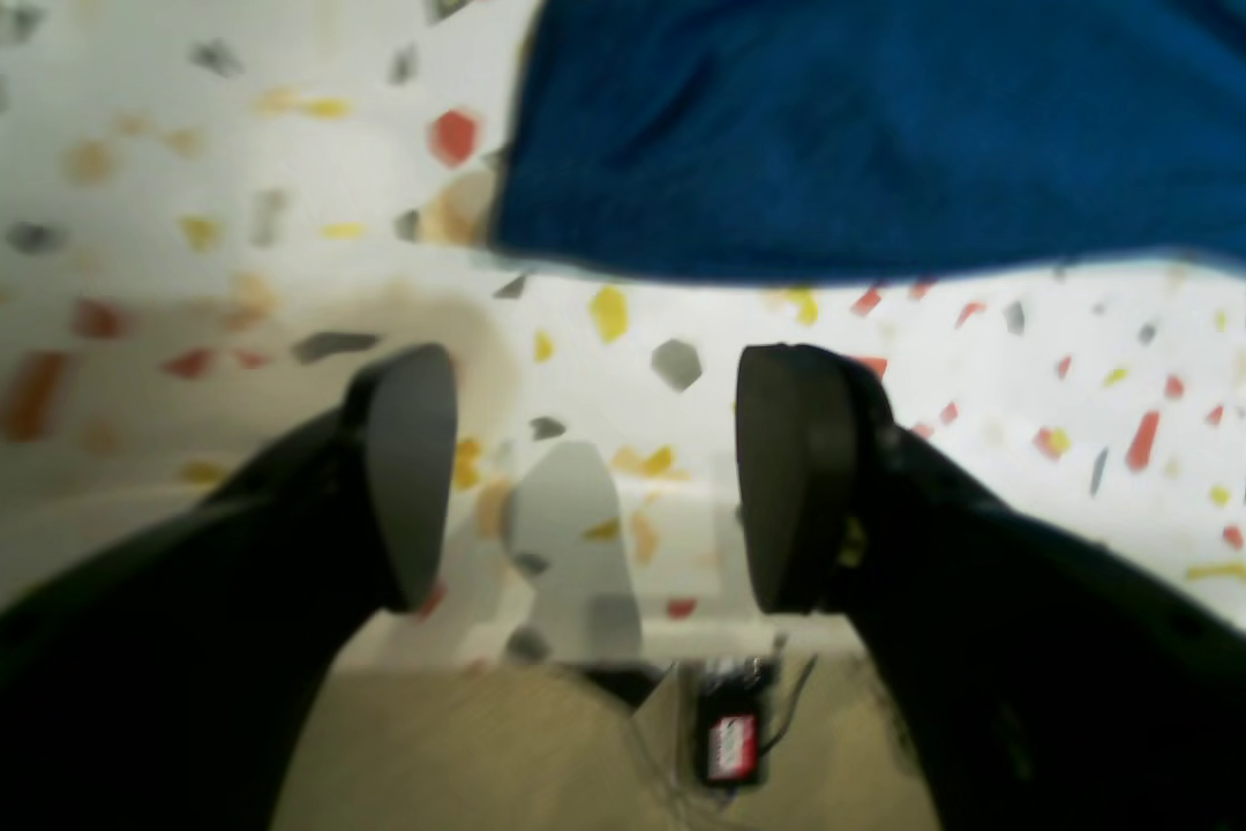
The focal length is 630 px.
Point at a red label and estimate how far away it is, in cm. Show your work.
Pixel: (728, 745)
Edge pixels: (732, 716), (732, 780)
Size in pixels = 780 - 716 = 64 px
True size: about 10.5 cm
Distance = focal length * true size / size in pixels = 630 * 10.5 / 64 = 103.4 cm
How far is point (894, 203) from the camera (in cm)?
18.5
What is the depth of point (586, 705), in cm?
98.7
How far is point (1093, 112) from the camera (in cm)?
19.5
